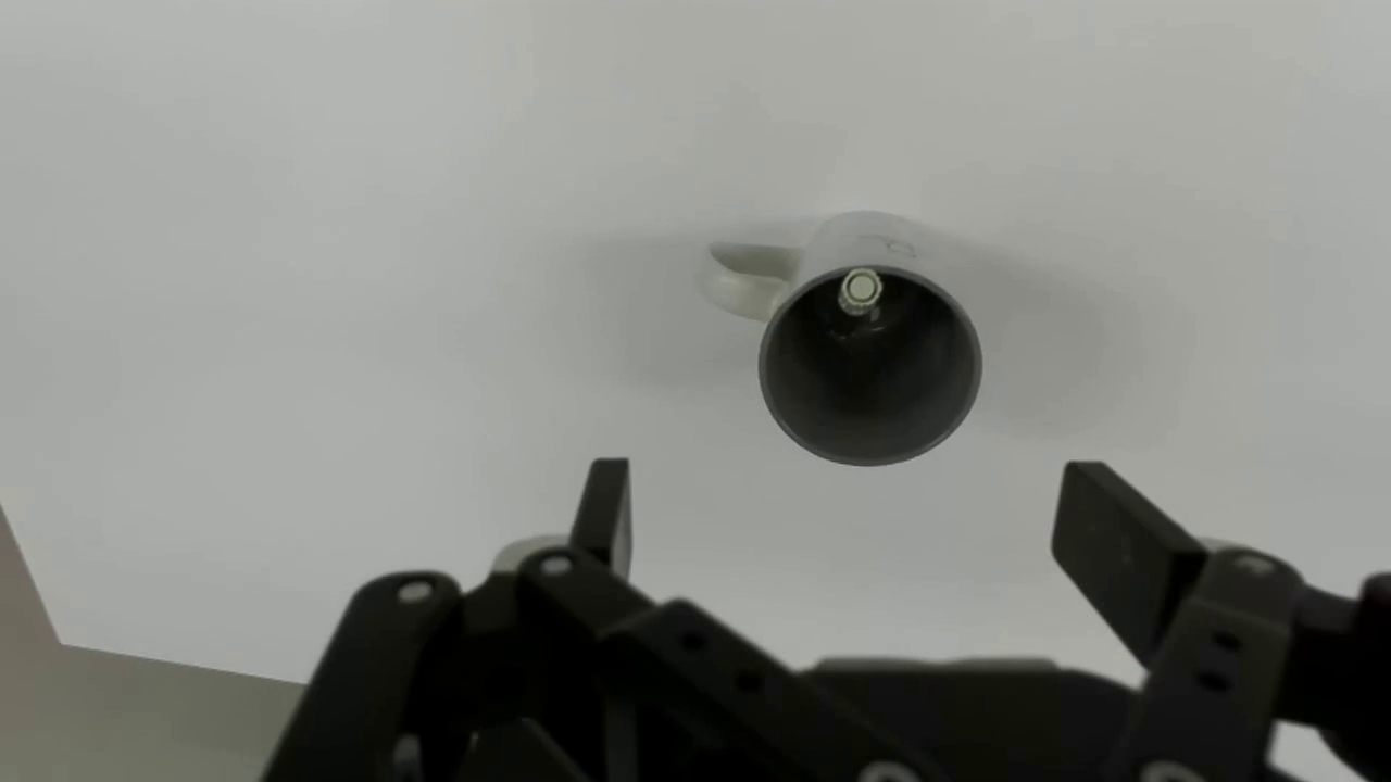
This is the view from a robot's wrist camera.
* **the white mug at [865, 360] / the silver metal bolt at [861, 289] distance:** 13 cm
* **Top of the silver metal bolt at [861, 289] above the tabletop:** 13 cm
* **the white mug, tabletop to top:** 13 cm
